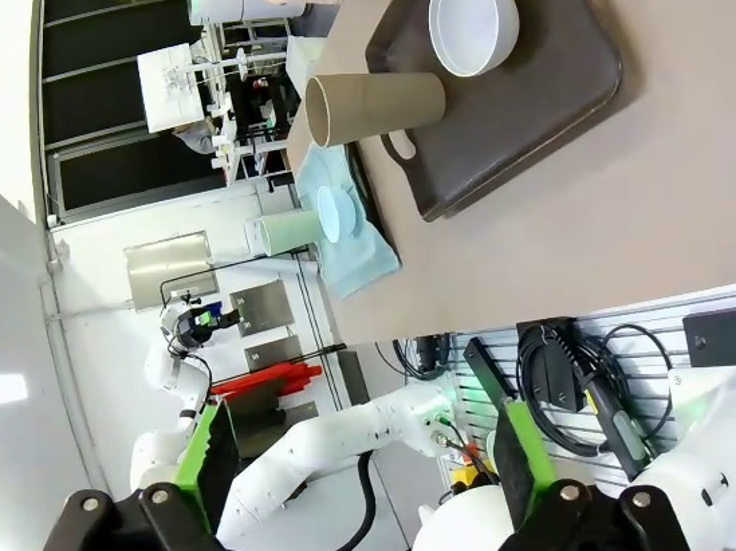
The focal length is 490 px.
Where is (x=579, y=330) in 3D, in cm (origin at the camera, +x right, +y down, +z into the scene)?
(31.4, 8.1, 67.3)

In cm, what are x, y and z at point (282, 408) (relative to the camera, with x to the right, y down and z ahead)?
(-77.6, 120.9, 427.4)

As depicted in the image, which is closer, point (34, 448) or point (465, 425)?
point (465, 425)

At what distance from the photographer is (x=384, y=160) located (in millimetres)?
790

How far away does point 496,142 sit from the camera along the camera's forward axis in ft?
1.70

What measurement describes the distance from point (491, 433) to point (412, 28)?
2.507ft

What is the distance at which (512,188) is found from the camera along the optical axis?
20.45 inches

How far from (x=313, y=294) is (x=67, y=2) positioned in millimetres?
4149

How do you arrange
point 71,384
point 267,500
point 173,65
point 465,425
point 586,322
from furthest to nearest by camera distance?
point 71,384 → point 173,65 → point 465,425 → point 267,500 → point 586,322

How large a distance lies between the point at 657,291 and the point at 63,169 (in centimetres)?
472.7

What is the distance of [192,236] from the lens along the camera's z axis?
4213 mm

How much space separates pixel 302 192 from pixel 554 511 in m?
1.18

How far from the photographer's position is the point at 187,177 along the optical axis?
4.26 metres

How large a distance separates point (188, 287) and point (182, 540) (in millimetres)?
4349

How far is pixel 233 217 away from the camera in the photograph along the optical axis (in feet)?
14.34

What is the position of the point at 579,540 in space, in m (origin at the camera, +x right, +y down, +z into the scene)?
(0.045, 0.056, 0.085)

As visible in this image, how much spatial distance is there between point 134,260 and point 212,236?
2.458ft

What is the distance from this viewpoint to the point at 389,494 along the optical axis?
4.29 metres

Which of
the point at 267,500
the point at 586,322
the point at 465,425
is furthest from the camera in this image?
the point at 465,425

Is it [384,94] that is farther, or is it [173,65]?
[173,65]

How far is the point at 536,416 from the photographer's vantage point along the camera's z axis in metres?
0.79

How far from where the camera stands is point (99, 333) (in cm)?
377.8
